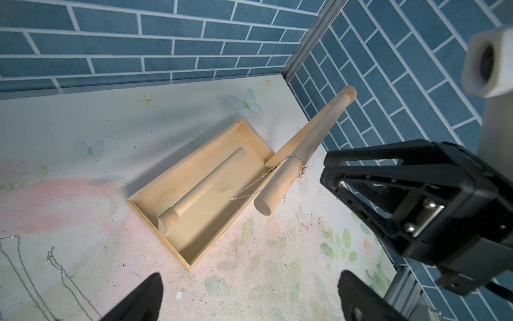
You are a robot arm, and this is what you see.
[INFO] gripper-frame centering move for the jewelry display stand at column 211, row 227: left 7.8 centimeters; down 16.6 centimeters
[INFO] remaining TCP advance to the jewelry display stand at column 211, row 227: 21.0 centimeters
